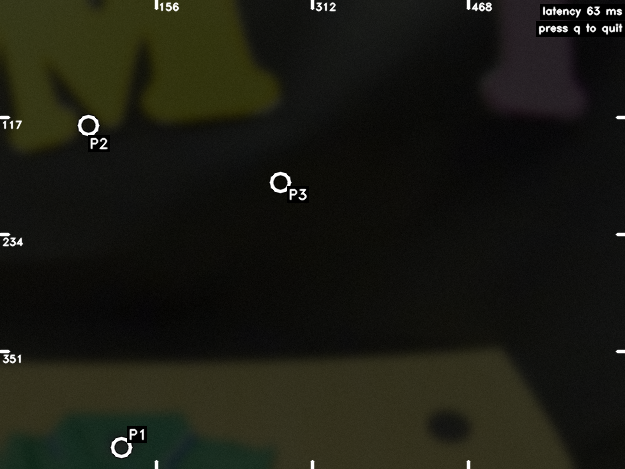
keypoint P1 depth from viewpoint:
33.7 cm
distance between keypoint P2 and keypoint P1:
41.7 cm
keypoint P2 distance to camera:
44.3 cm
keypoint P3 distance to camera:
49.1 cm
